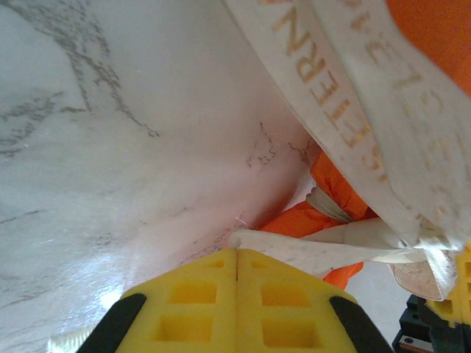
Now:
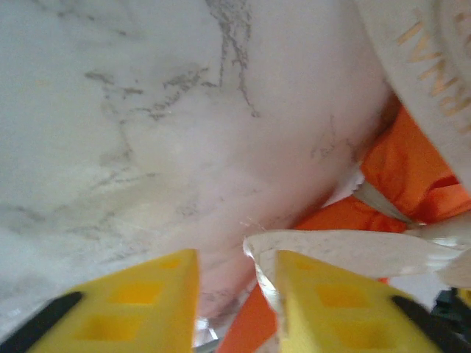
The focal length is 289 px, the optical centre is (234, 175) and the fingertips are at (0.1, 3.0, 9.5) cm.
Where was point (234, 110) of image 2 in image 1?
[122, 133]
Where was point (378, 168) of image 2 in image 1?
[327, 173]
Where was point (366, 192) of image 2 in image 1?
[318, 197]
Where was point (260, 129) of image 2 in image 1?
[167, 148]
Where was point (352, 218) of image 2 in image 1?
[305, 223]
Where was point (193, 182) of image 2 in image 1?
[98, 212]
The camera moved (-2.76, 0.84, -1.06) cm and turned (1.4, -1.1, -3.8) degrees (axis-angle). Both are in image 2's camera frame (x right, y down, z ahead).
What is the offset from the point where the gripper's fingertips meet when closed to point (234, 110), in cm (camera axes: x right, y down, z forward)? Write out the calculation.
Same point in image 1: (122, 133)
Lens distortion: small
Without the rotation = (122, 133) rotated by (-1.4, 1.1, 3.8) degrees = (131, 133)
Shift in x = 131 - 234 = -103 px
Pixels from centre = 131 - 234 = -103 px
Depth = (focal length * move right - pixels from centre * move ahead) / shift = (289 * (-2.76) - (-103) * (-1.06)) / (-103) = (-797.64 - 109.18) / (-103) = -906.82 / (-103) = 8.8 cm
Right of the camera = (x - centre x) * depth / focal length = (234 - 234) * 8.8 / 289 = 0.0 cm
Down from the camera = (y - centre y) * depth / focal length = (110 - 175) * 8.8 / 289 = -2.0 cm
From the fingertips = (right, down, depth) - fingertips = (0.0, -2.0, 8.8) - (0.1, 3.0, 9.5) = (-0.1, -5.0, -0.7) cm
Between the fingers? no
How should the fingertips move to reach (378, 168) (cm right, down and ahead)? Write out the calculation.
Same point in image 1: (327, 173)
Lens distortion: small
Without the rotation = (327, 173) rotated by (-1.4, 1.1, 3.8) degrees = (333, 186)
Shift in x = 333 - 378 = -45 px
Pixels from centre = 333 - 234 = 99 px
Depth = (focal length * move right - pixels from centre * move ahead) / shift = (289 * (-2.76) - 99 * (-1.06)) / (-45) = (-797.64 - (-104.94)) / (-45) = -692.7 / (-45) = 15.4 cm
Right of the camera = (x - centre x) * depth / focal length = (378 - 234) * 15.4 / 289 = 7.7 cm
Down from the camera = (y - centre y) * depth / focal length = (168 - 175) * 15.4 / 289 = -0.4 cm
From the fingertips = (right, down, depth) - fingertips = (7.7, -0.4, 15.4) - (0.1, 3.0, 9.5) = (7.6, -3.4, 5.9) cm
Between the fingers? no
